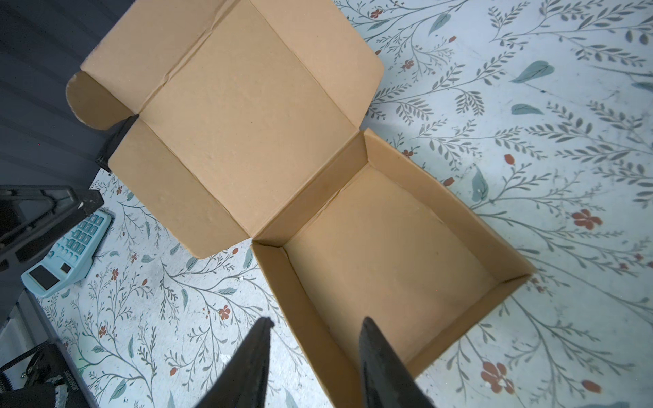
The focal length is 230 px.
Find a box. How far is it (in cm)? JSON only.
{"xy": [248, 81], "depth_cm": 20.8}
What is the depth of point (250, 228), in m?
0.218
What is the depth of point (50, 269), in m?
0.407
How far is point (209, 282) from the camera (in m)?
0.293
